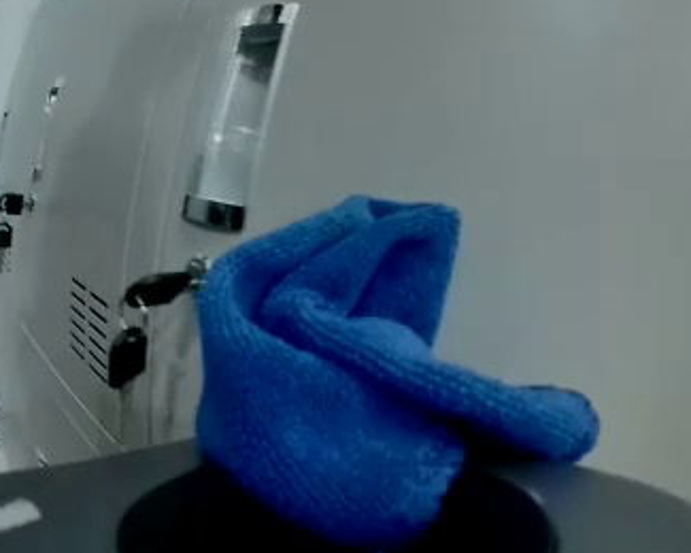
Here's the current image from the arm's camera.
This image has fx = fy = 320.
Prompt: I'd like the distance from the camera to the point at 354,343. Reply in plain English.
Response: The point at 354,343 is at a depth of 0.068 meters.

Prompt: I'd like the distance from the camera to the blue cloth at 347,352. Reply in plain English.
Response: The blue cloth at 347,352 is at a depth of 0.067 meters.

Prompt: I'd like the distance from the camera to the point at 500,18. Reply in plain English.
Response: The point at 500,18 is at a depth of 0.082 meters.

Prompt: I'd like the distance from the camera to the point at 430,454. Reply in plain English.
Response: The point at 430,454 is at a depth of 0.066 meters.

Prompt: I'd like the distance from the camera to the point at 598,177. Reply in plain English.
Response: The point at 598,177 is at a depth of 0.075 meters.

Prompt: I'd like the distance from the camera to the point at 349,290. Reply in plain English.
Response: The point at 349,290 is at a depth of 0.080 meters.

